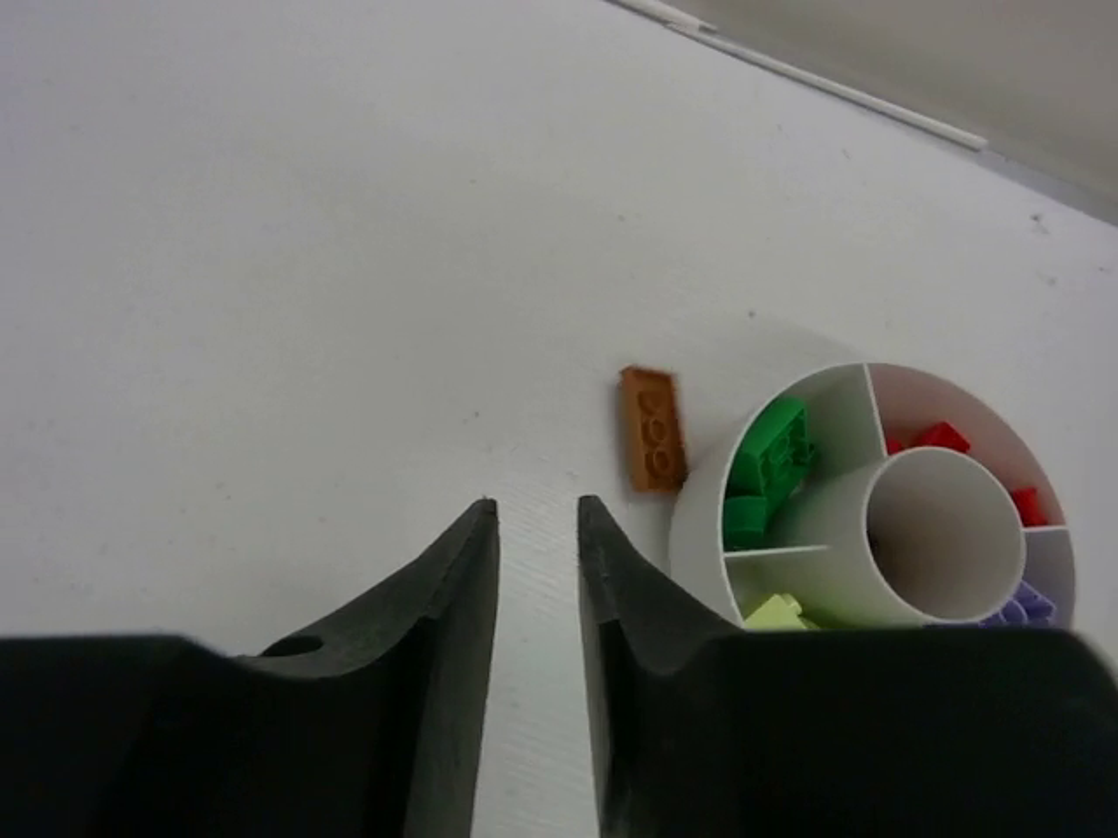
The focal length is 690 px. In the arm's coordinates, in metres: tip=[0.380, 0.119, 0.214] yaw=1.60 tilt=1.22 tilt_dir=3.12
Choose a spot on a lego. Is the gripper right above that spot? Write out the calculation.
Lego: pixel (657, 461)
Going straight down, the gripper lands at: (503, 597)
Gap right in the picture ≈ 0.077 m
Gap up in the picture ≈ 0.067 m
Picture right, in the arm's axes = (cos(yaw), sin(yaw)) = (cos(1.60), sin(1.60)) = (-0.029, 1.000)
Picture up, in the arm's axes = (-sin(yaw), cos(yaw)) = (-1.000, -0.029)
Move = gap right × picture right + gap up × picture up = 0.077 × (-0.029, 1.000) + 0.067 × (-1.000, -0.029) = (-0.069, 0.075) m
Goal = tip + move = (0.380, 0.119) + (-0.069, 0.075) = (0.311, 0.194) m
Length of the move = √((-0.069)² + 0.075²) = 0.102 m
Lined up (within 0.02 m)? 0.102 ≥ 0.02, so no
